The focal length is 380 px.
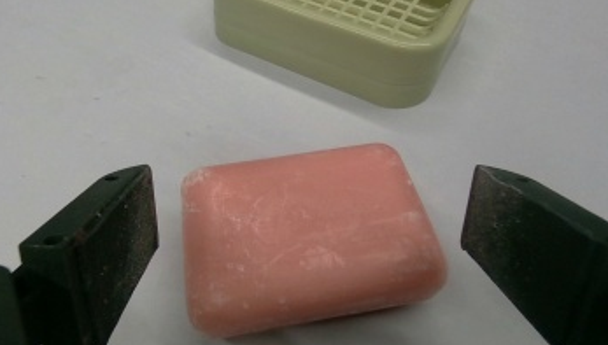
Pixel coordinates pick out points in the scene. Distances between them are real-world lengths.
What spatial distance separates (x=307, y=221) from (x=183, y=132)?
85 mm

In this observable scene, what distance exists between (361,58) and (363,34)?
0.011 m

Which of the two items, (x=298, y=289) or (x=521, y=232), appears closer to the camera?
(x=521, y=232)

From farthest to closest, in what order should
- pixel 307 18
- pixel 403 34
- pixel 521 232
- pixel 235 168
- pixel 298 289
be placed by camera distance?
pixel 403 34 → pixel 307 18 → pixel 235 168 → pixel 298 289 → pixel 521 232

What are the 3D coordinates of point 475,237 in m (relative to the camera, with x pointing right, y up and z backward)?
(0.042, -0.016, -0.096)

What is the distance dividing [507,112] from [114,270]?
0.590 ft

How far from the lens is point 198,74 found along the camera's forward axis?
0.191 meters

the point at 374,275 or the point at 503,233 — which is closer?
the point at 503,233

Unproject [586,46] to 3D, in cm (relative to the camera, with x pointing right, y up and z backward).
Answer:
(15.2, 6.8, -21.5)

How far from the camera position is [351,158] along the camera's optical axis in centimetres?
12.9

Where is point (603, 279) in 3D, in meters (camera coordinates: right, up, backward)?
(0.050, -0.018, -0.067)

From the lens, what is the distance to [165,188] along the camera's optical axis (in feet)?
0.504

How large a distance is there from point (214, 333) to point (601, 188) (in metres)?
0.162

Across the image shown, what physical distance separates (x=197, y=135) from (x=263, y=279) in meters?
0.087

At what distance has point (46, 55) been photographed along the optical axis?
0.639ft

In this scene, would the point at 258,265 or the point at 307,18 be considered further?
the point at 307,18

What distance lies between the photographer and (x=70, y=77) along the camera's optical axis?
186 millimetres

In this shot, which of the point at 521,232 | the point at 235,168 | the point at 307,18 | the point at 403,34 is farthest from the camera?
the point at 403,34

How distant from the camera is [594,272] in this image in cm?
6.7

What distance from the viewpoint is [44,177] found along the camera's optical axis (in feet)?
0.502

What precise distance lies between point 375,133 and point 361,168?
5.2cm

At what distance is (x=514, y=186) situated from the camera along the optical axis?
8.4 cm

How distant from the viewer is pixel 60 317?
2.44 inches
